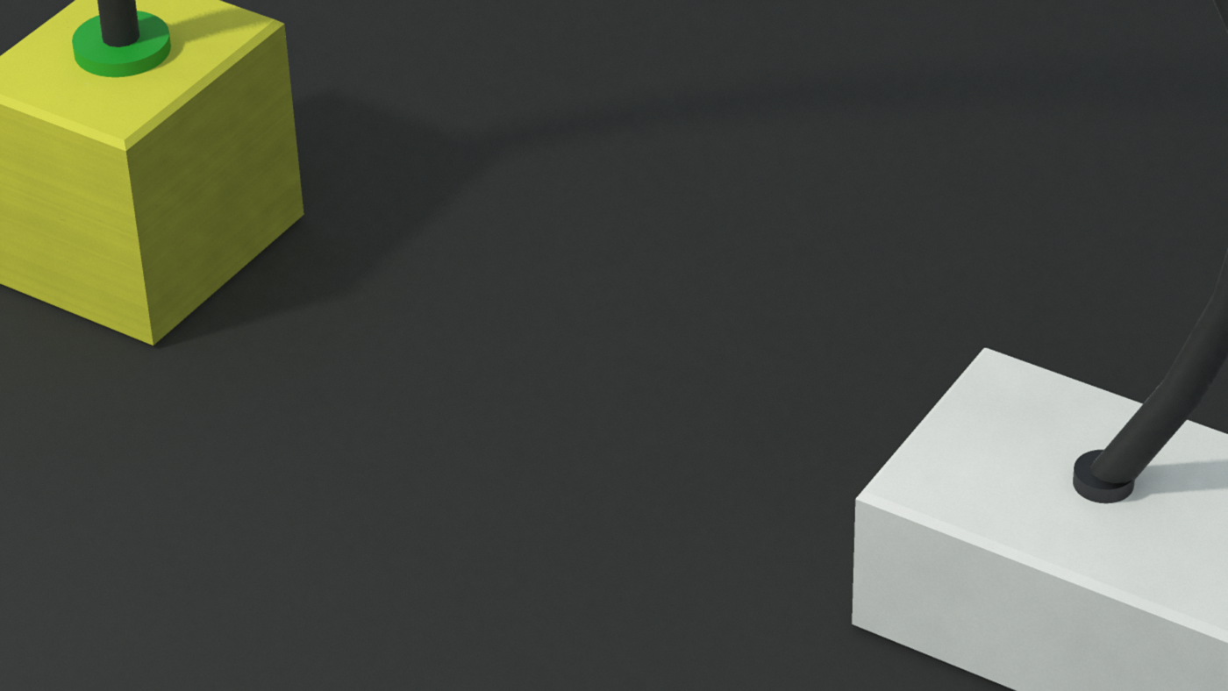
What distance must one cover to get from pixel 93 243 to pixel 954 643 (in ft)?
0.98

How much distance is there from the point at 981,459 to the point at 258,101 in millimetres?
271

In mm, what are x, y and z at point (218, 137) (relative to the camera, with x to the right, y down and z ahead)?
(-122, -64, 1039)

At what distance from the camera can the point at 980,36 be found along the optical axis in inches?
46.13

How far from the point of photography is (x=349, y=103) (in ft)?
3.77

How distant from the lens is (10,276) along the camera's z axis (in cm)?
106.7

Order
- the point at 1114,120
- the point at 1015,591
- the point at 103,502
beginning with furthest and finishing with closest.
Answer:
the point at 1114,120 > the point at 103,502 > the point at 1015,591

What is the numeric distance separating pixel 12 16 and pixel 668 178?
10.03 inches

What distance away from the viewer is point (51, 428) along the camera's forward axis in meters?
1.02

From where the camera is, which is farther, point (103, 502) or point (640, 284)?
point (640, 284)

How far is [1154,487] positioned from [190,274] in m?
0.32

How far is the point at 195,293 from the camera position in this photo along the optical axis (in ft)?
3.46

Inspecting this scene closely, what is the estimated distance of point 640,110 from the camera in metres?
1.14

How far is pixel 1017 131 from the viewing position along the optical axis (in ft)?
3.70

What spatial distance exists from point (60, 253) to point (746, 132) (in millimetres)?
237

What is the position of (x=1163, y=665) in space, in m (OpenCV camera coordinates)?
(0.144, 0.084, 0.882)

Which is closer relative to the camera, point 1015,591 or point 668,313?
point 1015,591

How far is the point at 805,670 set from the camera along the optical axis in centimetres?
93.0

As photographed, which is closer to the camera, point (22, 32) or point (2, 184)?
point (2, 184)

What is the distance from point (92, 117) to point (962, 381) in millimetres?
274

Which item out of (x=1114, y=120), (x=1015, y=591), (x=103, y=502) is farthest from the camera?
(x=1114, y=120)

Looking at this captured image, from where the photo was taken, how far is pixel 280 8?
1.20 metres

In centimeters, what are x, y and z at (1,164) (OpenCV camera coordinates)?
(-18.9, -5.6, 103.6)
